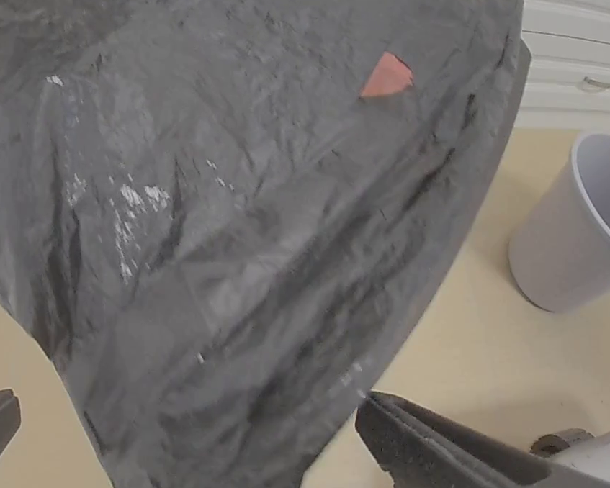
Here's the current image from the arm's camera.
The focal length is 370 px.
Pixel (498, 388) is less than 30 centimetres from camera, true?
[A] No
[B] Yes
A
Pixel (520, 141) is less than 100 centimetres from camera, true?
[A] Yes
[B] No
A
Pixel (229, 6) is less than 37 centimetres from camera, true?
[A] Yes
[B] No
A
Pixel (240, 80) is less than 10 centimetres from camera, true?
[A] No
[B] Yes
A
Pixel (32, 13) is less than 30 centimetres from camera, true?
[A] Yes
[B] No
A
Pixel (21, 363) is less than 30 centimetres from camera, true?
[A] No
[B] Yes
A
